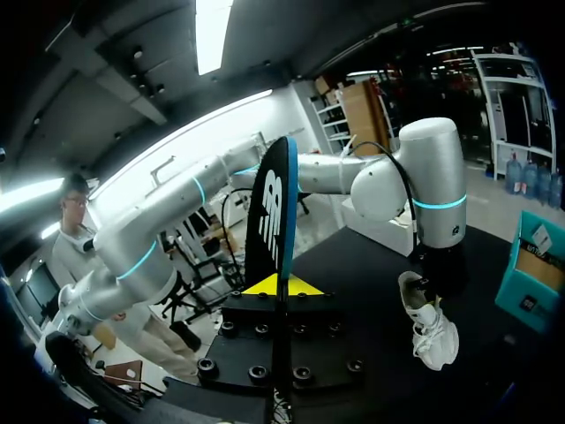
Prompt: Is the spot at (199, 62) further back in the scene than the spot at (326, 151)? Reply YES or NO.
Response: NO

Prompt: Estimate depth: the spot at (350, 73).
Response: 3.97 meters

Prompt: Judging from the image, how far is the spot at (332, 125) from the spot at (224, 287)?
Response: 5.03 meters

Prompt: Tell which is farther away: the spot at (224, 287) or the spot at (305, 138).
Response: The spot at (305, 138)

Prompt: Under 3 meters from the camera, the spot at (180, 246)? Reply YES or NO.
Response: YES

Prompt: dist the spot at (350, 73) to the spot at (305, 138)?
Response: 2.38 meters

